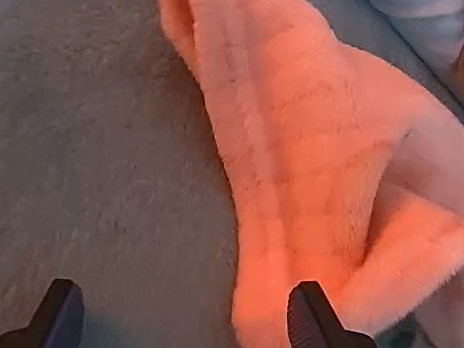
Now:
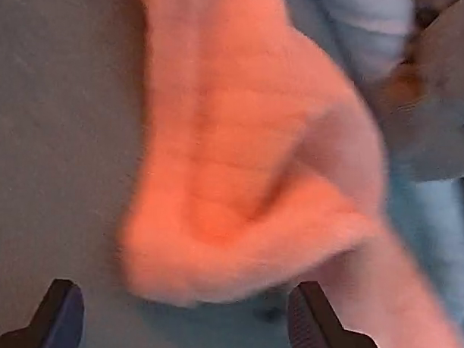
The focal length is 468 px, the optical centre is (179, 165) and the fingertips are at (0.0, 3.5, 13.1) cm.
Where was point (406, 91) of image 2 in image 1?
out of view
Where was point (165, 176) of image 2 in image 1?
[259, 245]
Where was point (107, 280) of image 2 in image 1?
out of view
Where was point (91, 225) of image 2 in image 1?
[201, 315]
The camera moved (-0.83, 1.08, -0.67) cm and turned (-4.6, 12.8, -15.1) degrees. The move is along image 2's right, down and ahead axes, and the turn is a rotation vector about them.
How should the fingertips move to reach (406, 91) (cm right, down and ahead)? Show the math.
Match in image 1: out of view, so can't triangulate
Depth ~ 26.5 cm
Right of the camera ~ 14.1 cm
Down from the camera ~ -4.6 cm
Offset = (right, down, depth) - fingertips = (14.1, -4.6, 26.5) - (0.0, 3.5, 13.1) = (14.1, -8.1, 13.4) cm
Between the fingers? no
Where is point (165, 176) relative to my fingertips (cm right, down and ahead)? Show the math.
Match in image 1: (259, 245)
Lens distortion: small
Without the rotation = (259, 245) rotated by (4.6, -12.8, 15.1) degrees = (136, 211)
Disparity in y = 211 - 176 = 35 px
Pixels from centre = 211 - 165 = 46 px
Depth = (focal length * move down - pixels from centre * move ahead) / disparity = (468 * 1.08 - 46 * (-0.67)) / 35 = (505.44 - (-30.82)) / 35 = 536.26 / 35 = 15.3 cm
Right of the camera = (x - centre x) * depth / focal length = (165 - 179) * 15.3 / 468 = -0.5 cm
Down from the camera = (y - centre y) * depth / focal length = (176 - 165) * 15.3 / 468 = 0.4 cm
Offset = (right, down, depth) - fingertips = (-0.5, 0.4, 15.3) - (0.0, 3.5, 13.1) = (-0.5, -3.1, 2.2) cm
Between the fingers? no
